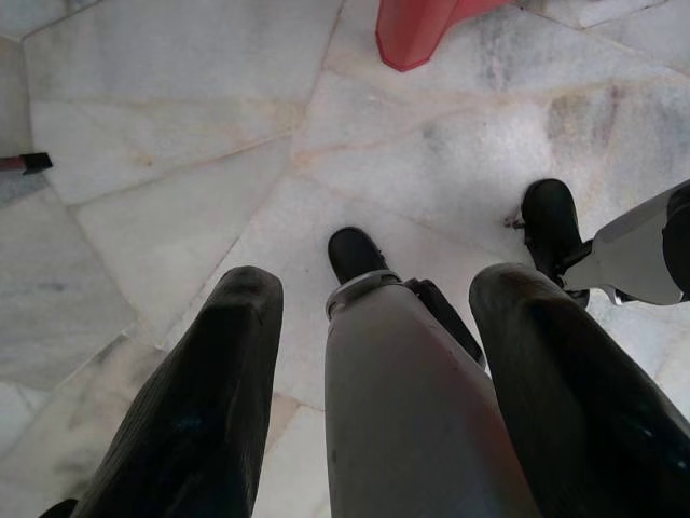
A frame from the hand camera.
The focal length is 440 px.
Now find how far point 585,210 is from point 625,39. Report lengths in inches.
9.2 in
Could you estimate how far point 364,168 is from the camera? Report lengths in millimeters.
621 mm
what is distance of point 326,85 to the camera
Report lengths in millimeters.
605 mm
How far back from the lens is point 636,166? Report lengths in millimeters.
622 mm
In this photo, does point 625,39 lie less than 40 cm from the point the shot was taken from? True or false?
false
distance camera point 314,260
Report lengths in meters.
0.641 m
